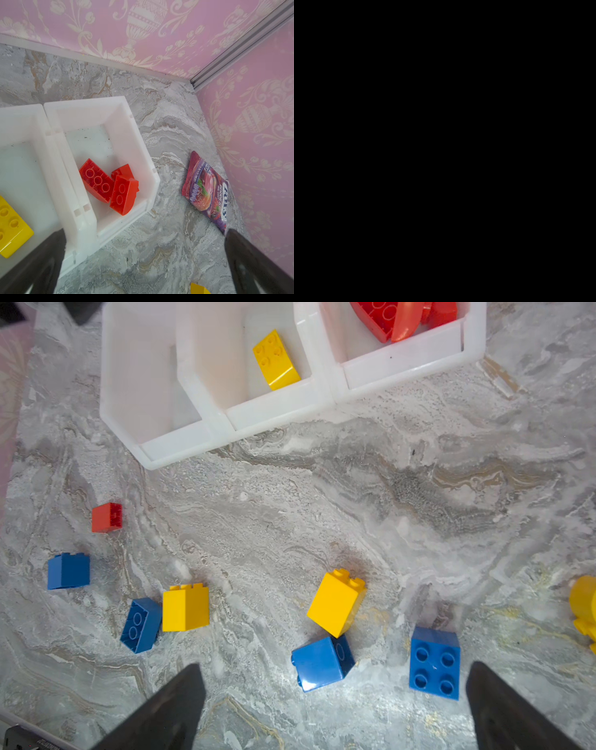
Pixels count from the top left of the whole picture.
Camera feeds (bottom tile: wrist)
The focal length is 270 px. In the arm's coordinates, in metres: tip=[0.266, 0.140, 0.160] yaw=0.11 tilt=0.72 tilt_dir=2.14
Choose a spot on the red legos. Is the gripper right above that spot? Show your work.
Red legos: at (379, 309)
Where the gripper would land: (394, 615)
Gap right in the picture ≈ 0.002 m
Gap up in the picture ≈ 0.249 m
Picture right, in the arm's axes = (cos(yaw), sin(yaw)) = (cos(0.11), sin(0.11)) = (0.994, 0.110)
Picture up, in the arm's axes = (-sin(yaw), cos(yaw)) = (-0.110, 0.994)
Move = gap right × picture right + gap up × picture up = 0.002 × (0.994, 0.110) + 0.249 × (-0.110, 0.994) = (-0.025, 0.248) m
Goal = tip + move = (0.266, 0.140) + (-0.025, 0.248) = (0.241, 0.388) m
Length of the move = √((-0.025)² + 0.248²) = 0.249 m
Lined up (within 0.02 m)? 0.249 ≥ 0.02, so no
